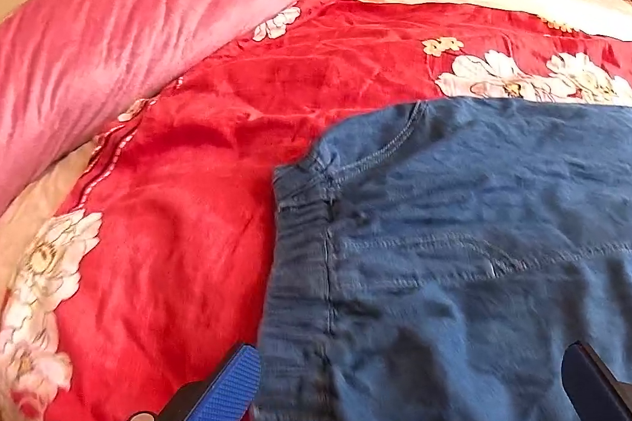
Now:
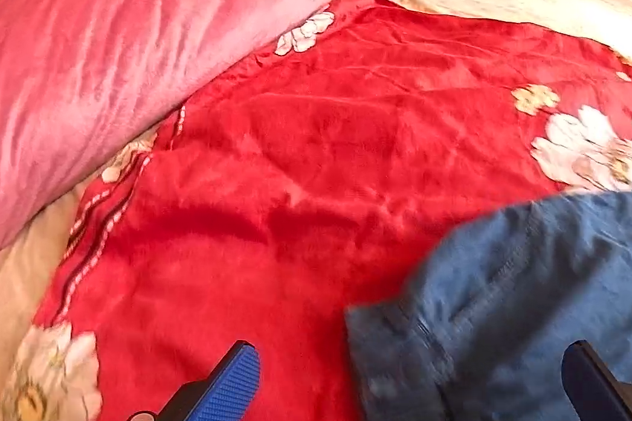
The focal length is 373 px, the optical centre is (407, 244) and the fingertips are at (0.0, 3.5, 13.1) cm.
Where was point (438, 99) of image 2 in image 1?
[361, 49]
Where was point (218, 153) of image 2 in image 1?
[204, 93]
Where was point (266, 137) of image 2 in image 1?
[237, 81]
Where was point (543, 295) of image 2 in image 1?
[415, 150]
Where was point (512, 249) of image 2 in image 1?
[399, 129]
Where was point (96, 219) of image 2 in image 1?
[112, 142]
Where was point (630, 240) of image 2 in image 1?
[502, 121]
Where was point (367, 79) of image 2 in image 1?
[317, 47]
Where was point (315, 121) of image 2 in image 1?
[271, 69]
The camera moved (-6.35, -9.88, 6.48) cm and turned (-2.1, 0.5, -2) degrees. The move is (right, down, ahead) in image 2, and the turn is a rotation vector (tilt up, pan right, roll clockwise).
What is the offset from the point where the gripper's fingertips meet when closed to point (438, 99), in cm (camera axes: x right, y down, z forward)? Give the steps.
Match in image 1: (361, 49)
Lens distortion: too large to triangulate
Depth ≈ 25.6 cm
Right of the camera ≈ 2.2 cm
Down from the camera ≈ -10.5 cm
From the fingertips = (right, down, depth) - fingertips = (2.2, -10.5, 25.6) - (0.0, 3.5, 13.1) = (2.2, -14.0, 12.5) cm
Between the fingers? no
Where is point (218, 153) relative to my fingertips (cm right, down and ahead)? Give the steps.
Match in image 1: (204, 93)
Lens distortion: too large to triangulate
Depth ≈ 22.5 cm
Right of the camera ≈ -12.9 cm
Down from the camera ≈ -6.2 cm
From the fingertips = (right, down, depth) - fingertips = (-12.9, -6.2, 22.5) - (0.0, 3.5, 13.1) = (-12.9, -9.7, 9.4) cm
Between the fingers? no
